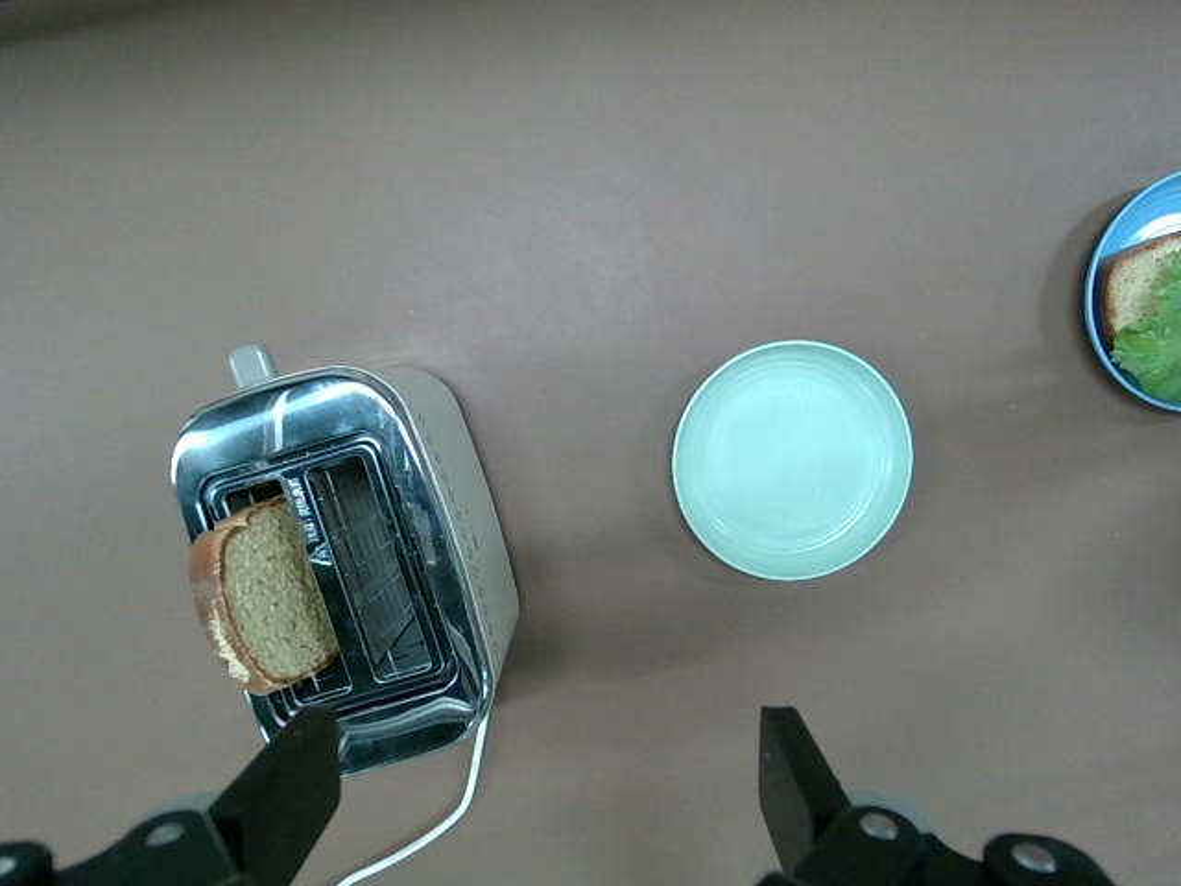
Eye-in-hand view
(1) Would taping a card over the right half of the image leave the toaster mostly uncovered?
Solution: yes
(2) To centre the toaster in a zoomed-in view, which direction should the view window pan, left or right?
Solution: left
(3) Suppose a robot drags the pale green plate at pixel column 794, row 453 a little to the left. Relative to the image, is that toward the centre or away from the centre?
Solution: toward the centre
